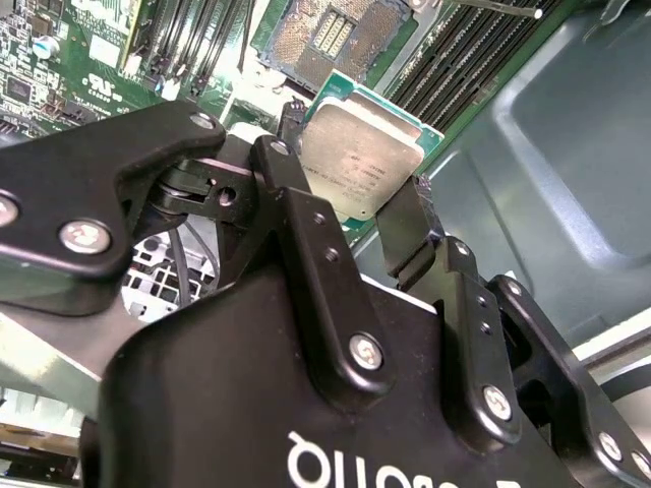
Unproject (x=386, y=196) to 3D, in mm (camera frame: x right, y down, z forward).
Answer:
(25, -18, 160)

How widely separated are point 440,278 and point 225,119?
16.3 cm

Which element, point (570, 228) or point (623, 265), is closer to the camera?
point (623, 265)

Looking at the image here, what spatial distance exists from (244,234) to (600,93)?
0.156m

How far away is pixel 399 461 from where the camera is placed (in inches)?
2.49

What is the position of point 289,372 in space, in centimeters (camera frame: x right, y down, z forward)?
(-0.6, 2.1, 6.6)

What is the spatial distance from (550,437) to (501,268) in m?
0.084

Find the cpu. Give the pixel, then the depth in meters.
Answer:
[361, 162], 0.149 meters

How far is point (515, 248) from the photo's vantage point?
16.6 centimetres

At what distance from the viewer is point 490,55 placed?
201mm

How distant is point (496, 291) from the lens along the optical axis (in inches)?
4.87

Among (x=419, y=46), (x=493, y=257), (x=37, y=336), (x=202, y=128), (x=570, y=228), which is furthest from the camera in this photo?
(x=419, y=46)

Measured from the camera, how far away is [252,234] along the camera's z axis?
10.3 centimetres

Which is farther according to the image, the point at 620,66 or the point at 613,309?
the point at 620,66

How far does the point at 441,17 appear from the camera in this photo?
19.0cm

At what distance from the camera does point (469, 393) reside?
0.073m

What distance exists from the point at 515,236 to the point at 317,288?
0.126 metres

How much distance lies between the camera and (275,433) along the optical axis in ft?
0.186
